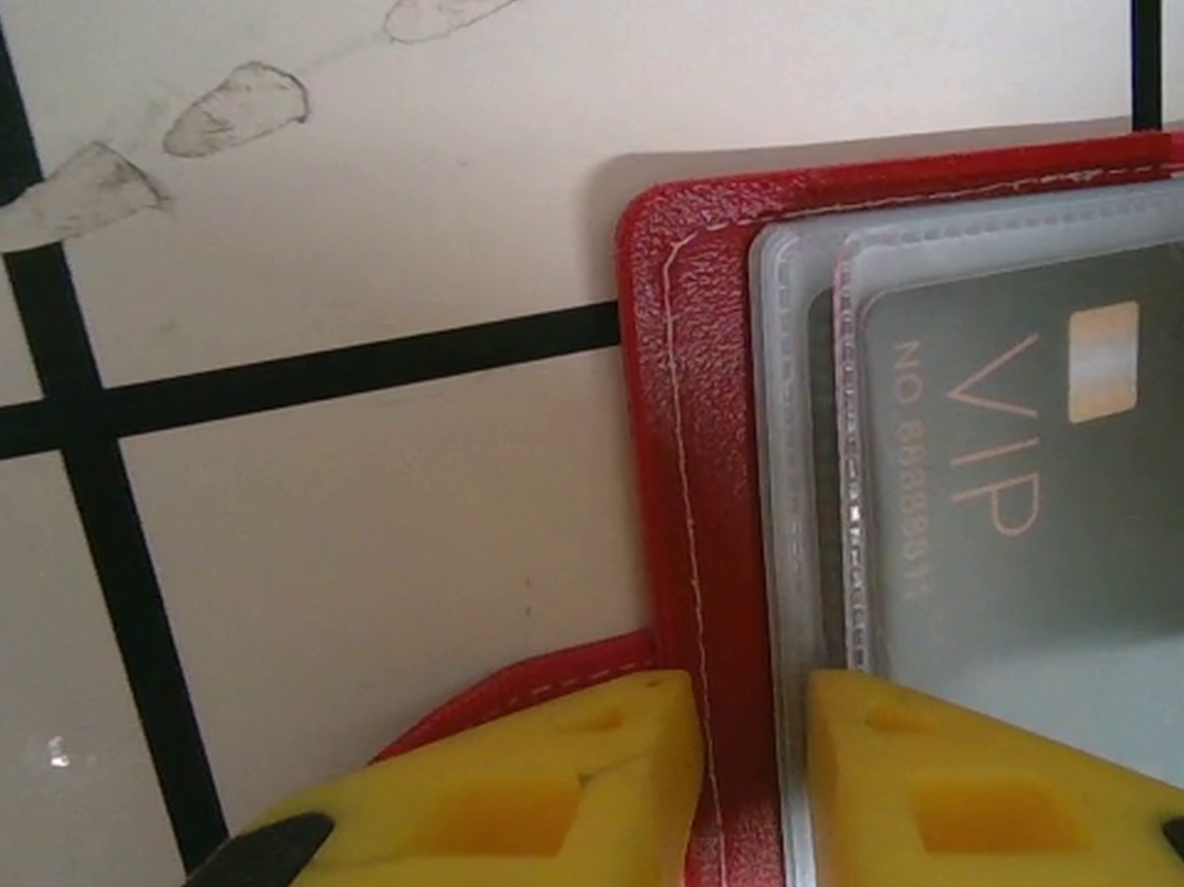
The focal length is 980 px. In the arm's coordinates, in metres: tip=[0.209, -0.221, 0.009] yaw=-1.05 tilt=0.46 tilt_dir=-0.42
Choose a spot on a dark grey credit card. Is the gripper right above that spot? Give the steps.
Dark grey credit card: at (1078, 426)
Spot straight below the gripper: (746, 712)
Error right in the image ≈ 0.033 m
Error up in the image ≈ 0.026 m
Image right, in the arm's axes = (cos(yaw), sin(yaw)) = (cos(-1.05), sin(-1.05)) = (0.498, -0.867)
Image up, in the arm's axes = (-sin(yaw), cos(yaw)) = (0.867, 0.498)
Move = error right × image right + error up × image up = 0.033 × (0.498, -0.867) + 0.026 × (0.867, 0.498) = (0.039, -0.016) m
Target = tip + move = (0.209, -0.221) + (0.039, -0.016) = (0.248, -0.237) m
Length of the move = √(0.039² + (-0.016)²) = 0.042 m
Lined up (within 0.02 m)? 0.042 ≥ 0.02, so no
